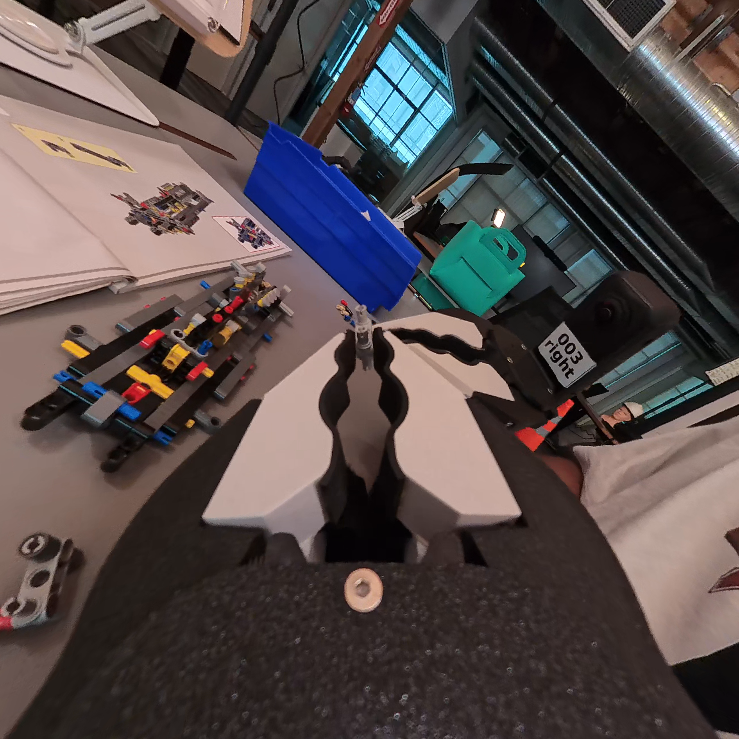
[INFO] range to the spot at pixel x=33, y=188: 0.19 meters
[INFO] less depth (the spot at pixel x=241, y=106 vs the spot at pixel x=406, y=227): the spot at pixel x=241, y=106
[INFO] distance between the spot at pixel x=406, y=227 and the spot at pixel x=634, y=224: 3.55 meters
